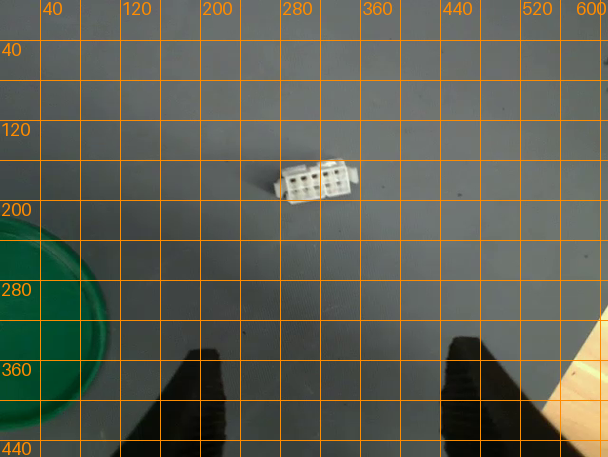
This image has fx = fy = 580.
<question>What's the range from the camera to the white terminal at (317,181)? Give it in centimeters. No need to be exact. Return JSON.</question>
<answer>{"estimate_cm": 21}</answer>
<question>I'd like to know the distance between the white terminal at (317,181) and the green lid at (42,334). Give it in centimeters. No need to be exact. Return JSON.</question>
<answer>{"estimate_cm": 12}</answer>
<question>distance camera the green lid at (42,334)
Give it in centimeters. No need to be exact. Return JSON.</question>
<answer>{"estimate_cm": 23}</answer>
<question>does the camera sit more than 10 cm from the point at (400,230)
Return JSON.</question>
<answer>{"estimate": true}</answer>
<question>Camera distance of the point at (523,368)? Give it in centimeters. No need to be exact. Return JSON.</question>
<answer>{"estimate_cm": 25}</answer>
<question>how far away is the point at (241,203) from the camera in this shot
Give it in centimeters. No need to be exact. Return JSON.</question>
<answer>{"estimate_cm": 22}</answer>
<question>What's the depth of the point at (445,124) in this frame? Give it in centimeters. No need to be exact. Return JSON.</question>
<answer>{"estimate_cm": 22}</answer>
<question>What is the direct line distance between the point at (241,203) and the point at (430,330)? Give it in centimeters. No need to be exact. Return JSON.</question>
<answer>{"estimate_cm": 9}</answer>
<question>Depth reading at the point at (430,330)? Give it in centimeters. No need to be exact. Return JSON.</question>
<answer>{"estimate_cm": 24}</answer>
